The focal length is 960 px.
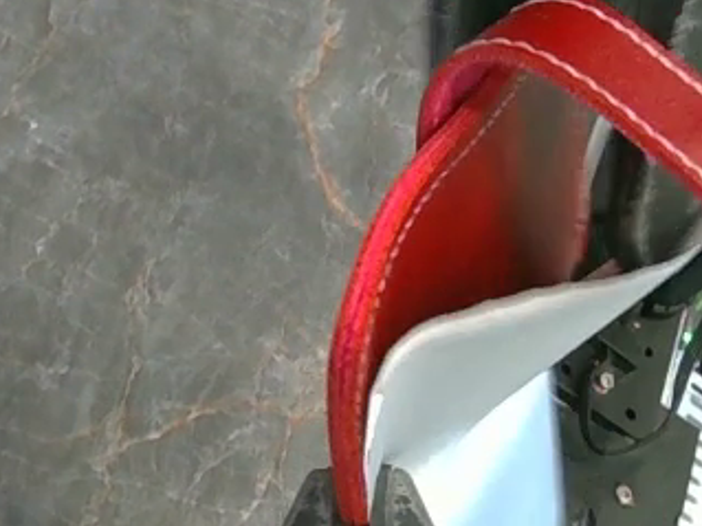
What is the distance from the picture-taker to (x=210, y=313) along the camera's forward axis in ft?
1.274

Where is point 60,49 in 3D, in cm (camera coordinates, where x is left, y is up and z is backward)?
(12.2, 8.9, -41.8)

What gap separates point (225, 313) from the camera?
0.392 meters

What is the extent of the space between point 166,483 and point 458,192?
0.251 m

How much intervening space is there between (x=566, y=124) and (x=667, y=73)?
0.084 ft

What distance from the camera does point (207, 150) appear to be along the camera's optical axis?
1.400 feet

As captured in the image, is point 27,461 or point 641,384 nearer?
point 27,461

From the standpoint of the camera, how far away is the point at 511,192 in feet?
0.456

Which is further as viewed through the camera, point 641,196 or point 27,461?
point 27,461

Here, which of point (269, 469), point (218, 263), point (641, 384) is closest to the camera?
point (269, 469)

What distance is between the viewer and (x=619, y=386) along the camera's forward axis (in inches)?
17.82

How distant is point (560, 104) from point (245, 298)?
0.889 ft

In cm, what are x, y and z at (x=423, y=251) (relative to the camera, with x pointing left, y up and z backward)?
(-0.9, 0.1, -12.4)

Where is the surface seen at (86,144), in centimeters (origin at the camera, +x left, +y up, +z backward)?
(10.8, 4.8, -40.1)

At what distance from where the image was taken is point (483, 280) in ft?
0.457

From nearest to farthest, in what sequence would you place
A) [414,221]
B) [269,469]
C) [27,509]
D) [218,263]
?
1. [414,221]
2. [27,509]
3. [269,469]
4. [218,263]

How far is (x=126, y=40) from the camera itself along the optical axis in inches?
17.17

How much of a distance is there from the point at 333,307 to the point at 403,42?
17.0 cm

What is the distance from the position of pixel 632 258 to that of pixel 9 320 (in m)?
0.265

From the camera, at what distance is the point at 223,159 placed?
0.428 metres

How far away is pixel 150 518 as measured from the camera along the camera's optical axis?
33.8 cm

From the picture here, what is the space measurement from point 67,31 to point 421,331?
344 mm

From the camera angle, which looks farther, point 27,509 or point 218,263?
point 218,263
